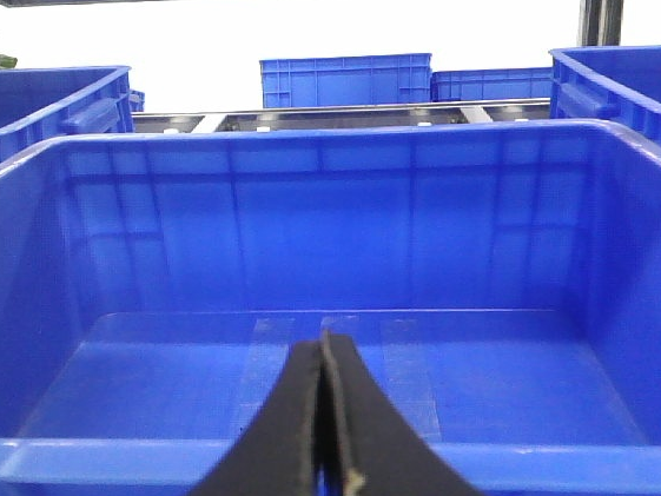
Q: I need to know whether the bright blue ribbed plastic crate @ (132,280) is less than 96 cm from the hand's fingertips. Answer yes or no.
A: Yes
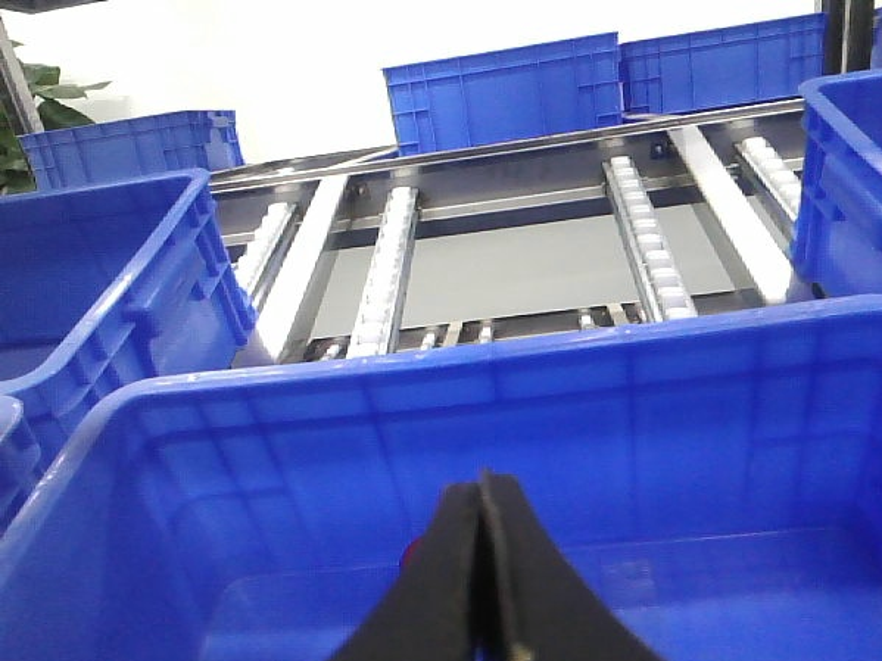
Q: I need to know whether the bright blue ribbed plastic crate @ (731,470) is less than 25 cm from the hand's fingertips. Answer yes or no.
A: No
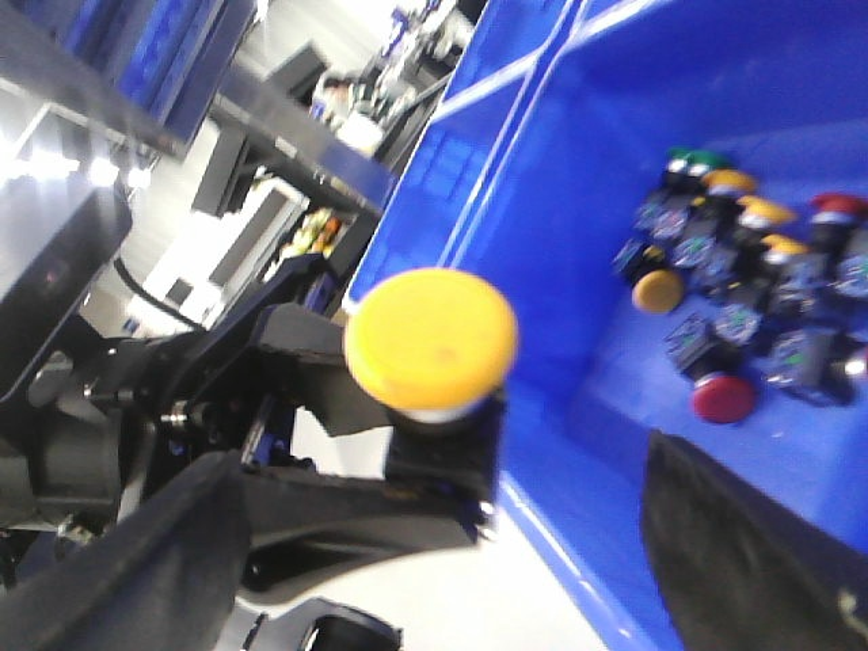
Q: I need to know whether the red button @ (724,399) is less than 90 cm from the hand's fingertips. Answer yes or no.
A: Yes
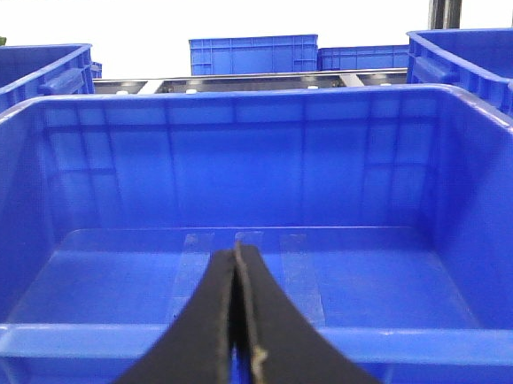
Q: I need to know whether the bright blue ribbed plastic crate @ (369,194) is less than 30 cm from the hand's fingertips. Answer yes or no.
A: No
